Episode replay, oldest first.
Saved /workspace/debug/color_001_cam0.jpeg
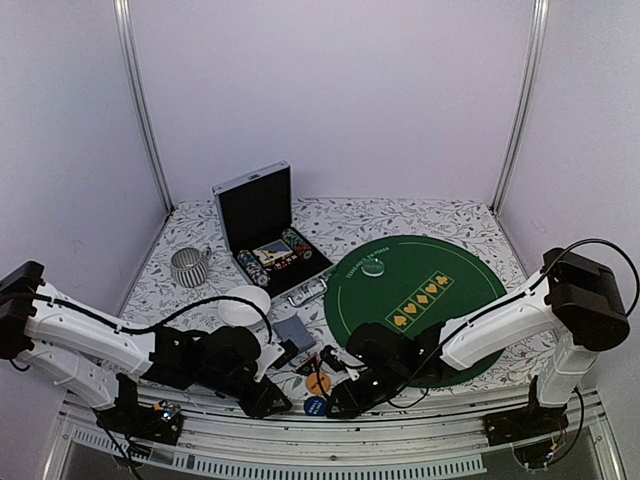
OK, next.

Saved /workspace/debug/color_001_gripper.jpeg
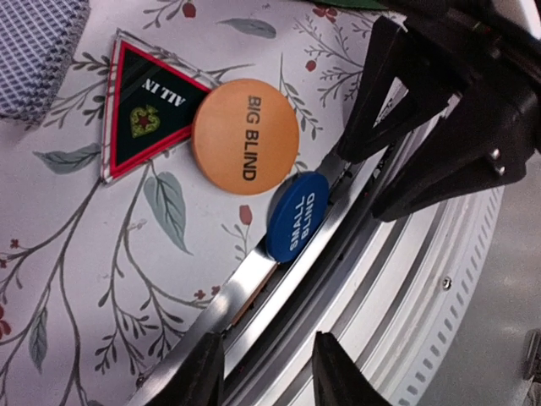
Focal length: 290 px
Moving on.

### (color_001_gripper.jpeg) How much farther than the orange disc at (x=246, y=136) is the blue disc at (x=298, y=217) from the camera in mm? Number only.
22

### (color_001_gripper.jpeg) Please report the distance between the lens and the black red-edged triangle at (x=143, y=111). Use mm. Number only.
103

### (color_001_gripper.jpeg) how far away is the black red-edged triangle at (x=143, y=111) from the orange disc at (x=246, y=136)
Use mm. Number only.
43

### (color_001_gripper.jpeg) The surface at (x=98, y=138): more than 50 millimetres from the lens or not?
yes

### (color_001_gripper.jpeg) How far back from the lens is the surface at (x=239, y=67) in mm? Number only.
126

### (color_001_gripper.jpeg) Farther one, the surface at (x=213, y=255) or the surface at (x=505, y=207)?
surface at (x=505, y=207)

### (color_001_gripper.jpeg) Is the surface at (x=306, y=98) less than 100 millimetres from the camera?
no

